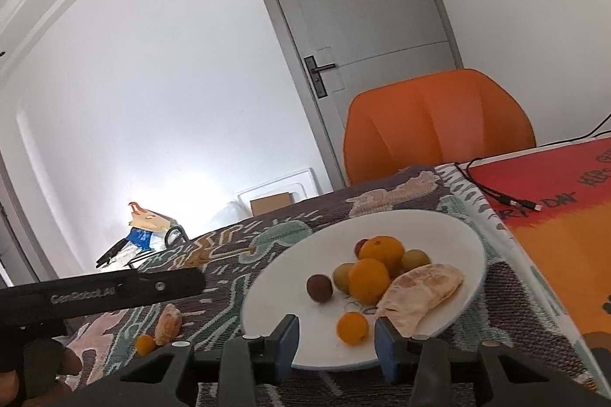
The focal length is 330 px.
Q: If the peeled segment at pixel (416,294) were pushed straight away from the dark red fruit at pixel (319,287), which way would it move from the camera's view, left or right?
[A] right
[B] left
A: A
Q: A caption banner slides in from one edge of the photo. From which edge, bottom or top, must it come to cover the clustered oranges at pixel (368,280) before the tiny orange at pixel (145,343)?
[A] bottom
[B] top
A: B
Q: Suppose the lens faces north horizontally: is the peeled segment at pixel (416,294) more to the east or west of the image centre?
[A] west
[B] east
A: B
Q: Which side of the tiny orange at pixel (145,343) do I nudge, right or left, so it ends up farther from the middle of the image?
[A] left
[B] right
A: B
